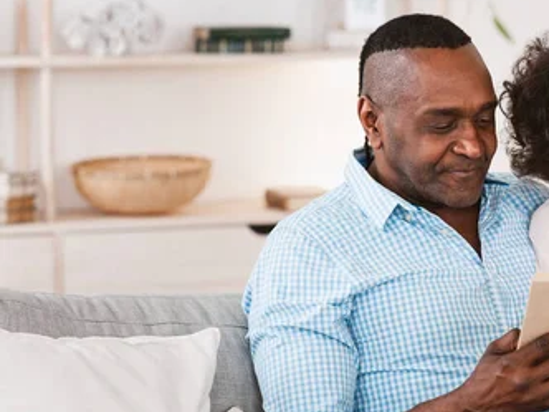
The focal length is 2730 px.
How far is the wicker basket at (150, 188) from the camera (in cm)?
477.6
